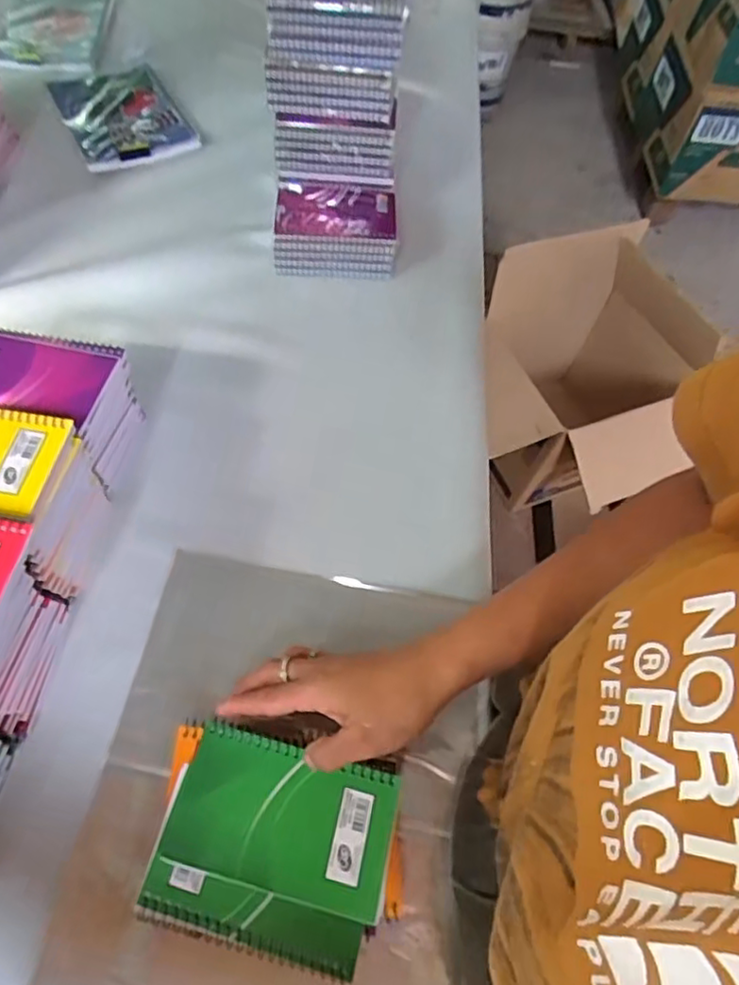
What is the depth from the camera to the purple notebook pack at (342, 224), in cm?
71.2
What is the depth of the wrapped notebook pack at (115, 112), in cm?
86.8
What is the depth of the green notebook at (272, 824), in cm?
38.3
